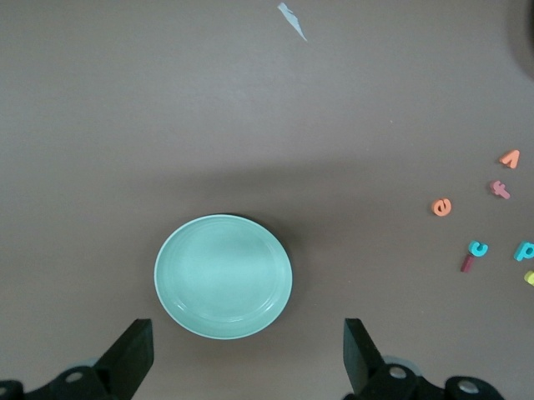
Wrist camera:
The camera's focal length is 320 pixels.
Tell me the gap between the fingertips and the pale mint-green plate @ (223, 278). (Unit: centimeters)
33.3 cm
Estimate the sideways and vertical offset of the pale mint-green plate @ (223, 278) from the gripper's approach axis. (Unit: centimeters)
left 6.0 cm, then down 7.9 cm
